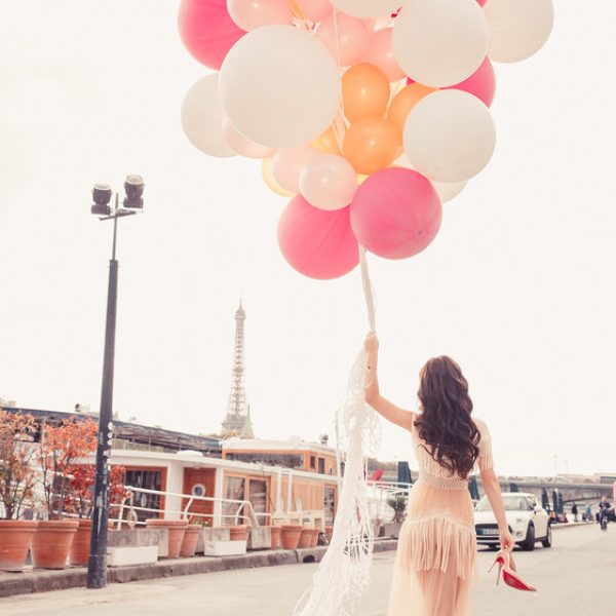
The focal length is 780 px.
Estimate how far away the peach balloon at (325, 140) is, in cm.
460.9
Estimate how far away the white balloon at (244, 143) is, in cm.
480.9
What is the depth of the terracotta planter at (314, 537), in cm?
1692.2
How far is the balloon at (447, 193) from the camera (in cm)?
494.1
